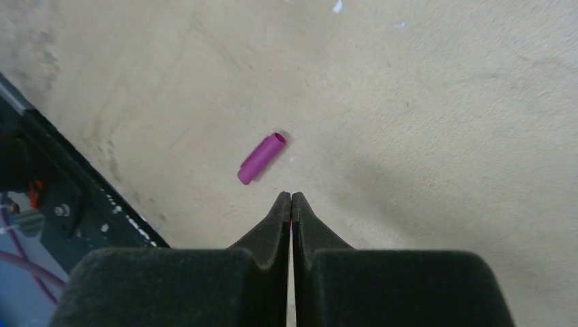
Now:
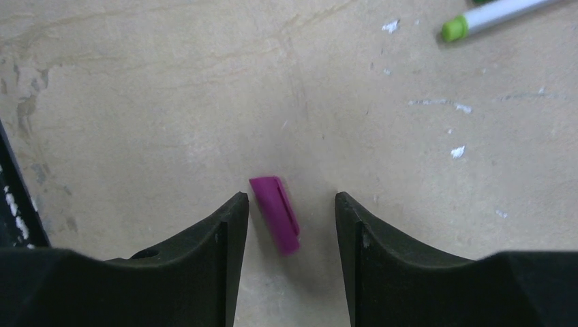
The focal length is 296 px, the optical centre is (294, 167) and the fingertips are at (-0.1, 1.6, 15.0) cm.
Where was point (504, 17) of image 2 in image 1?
out of view
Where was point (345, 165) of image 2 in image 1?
[273, 75]
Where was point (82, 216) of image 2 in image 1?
[165, 210]
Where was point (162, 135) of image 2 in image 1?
[173, 133]
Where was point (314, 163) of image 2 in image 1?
[255, 87]
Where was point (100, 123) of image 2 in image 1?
[145, 150]
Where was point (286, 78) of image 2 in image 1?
[210, 47]
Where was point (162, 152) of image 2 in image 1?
[179, 144]
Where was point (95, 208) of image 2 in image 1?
[167, 201]
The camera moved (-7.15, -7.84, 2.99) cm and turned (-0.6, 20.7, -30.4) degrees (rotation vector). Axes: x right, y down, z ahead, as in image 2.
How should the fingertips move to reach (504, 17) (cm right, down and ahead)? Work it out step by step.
Same point in image 1: out of view, so can't triangulate
Depth ≈ 13.4 cm
Right of the camera ≈ 9.7 cm
Down from the camera ≈ -6.9 cm
Offset = (right, down, depth) - fingertips = (9.7, -6.9, 13.4) - (-0.1, 1.6, 15.0) = (9.8, -8.5, -1.6) cm
Between the fingers? no
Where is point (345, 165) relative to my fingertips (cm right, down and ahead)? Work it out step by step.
Same point in image 1: (273, 75)
Lens distortion: small
Without the rotation = (273, 75) rotated by (0.6, -20.7, 30.4) degrees = (219, 39)
Shift in x = 219 - 345 = -126 px
Pixels from centre = 219 - 294 = -75 px
Depth = (focal length * move right - pixels from centre * move ahead) / shift = (296 * (-7.15) - (-75) * 2.99) / (-126) = (-2116.4 - (-224.25)) / (-126) = -1892.15 / (-126) = 15.0 cm
Right of the camera = (x - centre x) * depth / focal length = (345 - 294) * 15.0 / 296 = 2.6 cm
Down from the camera = (y - centre y) * depth / focal length = (165 - 167) * 15.0 / 296 = -0.1 cm
Offset = (right, down, depth) - fingertips = (2.6, -0.1, 15.0) - (-0.1, 1.6, 15.0) = (2.7, -1.7, 0.0) cm
Between the fingers? maybe
